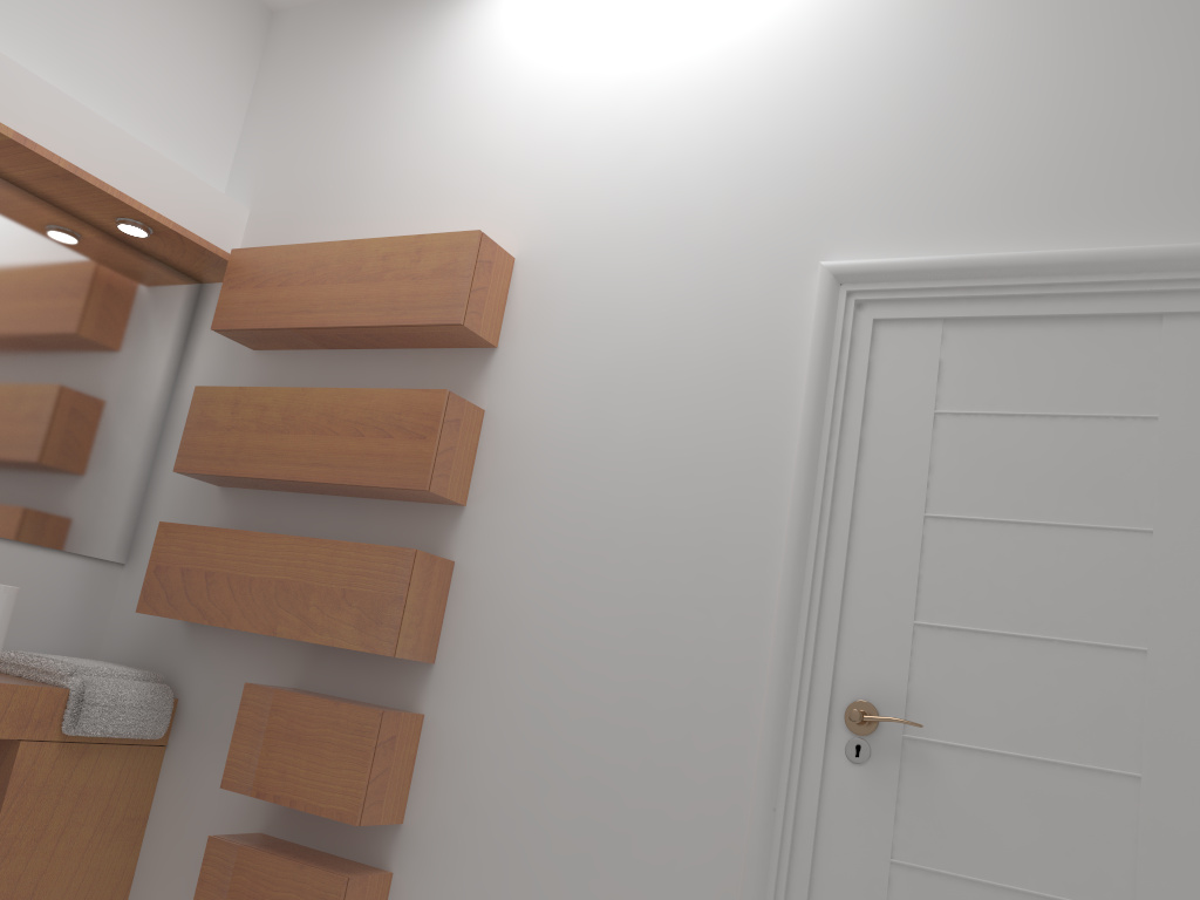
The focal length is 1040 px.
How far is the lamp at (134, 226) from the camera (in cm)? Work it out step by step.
Edges: (115, 223), (152, 233)
True size ≈ 10.4 cm
Size in the image = √((152 − 115)² + (233 − 223)²) = 38 px
Depth = focal length × true size ÷ size in the image = 1040 × 10.4 ÷ 38 = 284.6 cm
